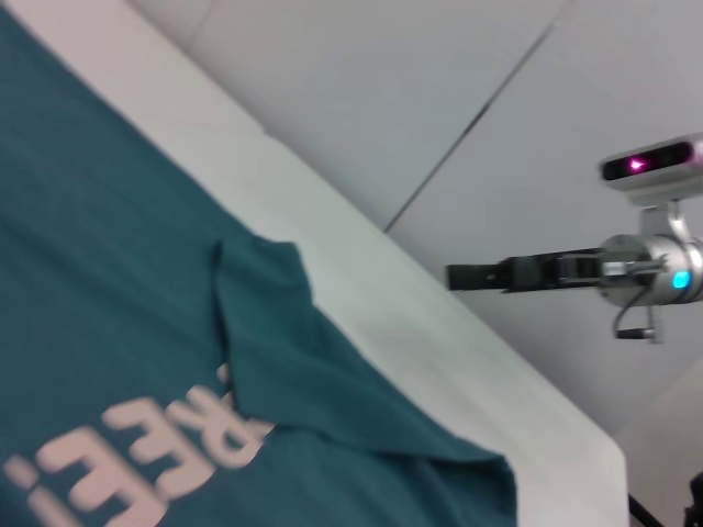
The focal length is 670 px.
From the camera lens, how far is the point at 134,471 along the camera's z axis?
294 millimetres

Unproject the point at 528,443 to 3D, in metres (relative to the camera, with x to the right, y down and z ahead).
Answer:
(0.169, 0.160, 0.616)

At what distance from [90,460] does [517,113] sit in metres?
0.685

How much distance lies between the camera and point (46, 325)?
1.085 feet

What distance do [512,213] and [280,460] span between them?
572 millimetres

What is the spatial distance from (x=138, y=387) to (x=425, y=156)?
0.607 metres

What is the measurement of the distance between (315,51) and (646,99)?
0.414 m

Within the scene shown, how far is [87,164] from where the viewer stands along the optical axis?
1.608 feet

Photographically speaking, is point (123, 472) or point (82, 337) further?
point (82, 337)

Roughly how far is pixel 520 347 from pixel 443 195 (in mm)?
220

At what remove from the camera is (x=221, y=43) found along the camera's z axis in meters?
0.937

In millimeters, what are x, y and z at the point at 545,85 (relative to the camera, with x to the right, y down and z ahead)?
(242, -221, 811)

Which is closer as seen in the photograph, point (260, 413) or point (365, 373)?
point (260, 413)

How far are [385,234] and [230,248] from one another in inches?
16.57

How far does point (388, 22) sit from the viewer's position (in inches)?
33.72

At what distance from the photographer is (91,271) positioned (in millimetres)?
387

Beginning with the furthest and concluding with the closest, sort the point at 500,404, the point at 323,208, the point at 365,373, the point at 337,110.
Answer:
1. the point at 337,110
2. the point at 323,208
3. the point at 500,404
4. the point at 365,373

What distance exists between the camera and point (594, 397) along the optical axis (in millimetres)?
846

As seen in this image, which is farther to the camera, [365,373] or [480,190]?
[480,190]

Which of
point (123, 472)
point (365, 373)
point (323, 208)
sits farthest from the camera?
point (323, 208)

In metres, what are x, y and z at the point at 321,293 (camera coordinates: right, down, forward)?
(-0.020, 0.022, 0.576)

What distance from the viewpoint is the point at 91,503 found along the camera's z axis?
0.879ft

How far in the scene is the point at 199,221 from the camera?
1.745 ft
